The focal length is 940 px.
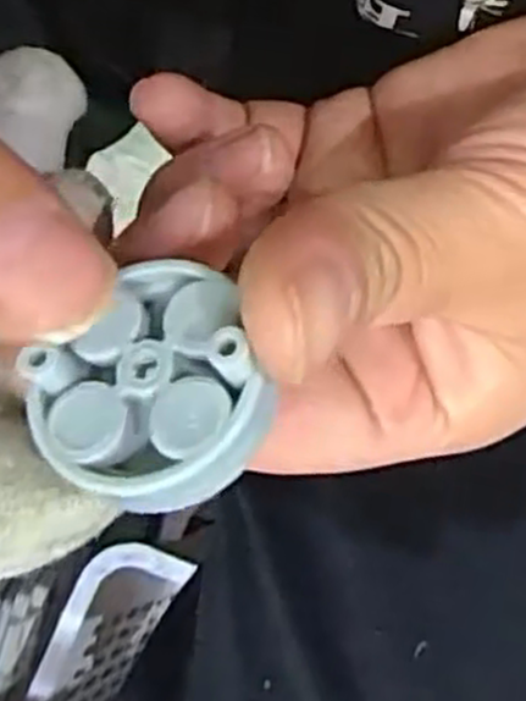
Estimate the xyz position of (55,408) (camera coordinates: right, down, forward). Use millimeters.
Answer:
(-24, 6, 122)

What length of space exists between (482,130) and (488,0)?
0.046 meters

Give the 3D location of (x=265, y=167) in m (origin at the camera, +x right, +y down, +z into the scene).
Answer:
(0.000, -0.029, 0.148)

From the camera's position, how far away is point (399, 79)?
18.4cm

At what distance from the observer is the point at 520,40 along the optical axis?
0.169 m

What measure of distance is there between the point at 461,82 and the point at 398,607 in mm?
127

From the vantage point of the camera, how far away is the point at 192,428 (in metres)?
0.117

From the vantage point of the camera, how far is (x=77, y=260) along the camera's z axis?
0.121 meters

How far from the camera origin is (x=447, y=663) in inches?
9.02

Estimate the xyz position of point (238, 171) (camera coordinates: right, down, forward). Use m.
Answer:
(-0.004, -0.029, 0.150)

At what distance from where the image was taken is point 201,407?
118 millimetres

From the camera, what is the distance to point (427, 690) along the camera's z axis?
8.97 inches

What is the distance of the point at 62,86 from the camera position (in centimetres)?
16.3

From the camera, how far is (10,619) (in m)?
0.762

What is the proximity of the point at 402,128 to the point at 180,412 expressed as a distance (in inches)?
3.38
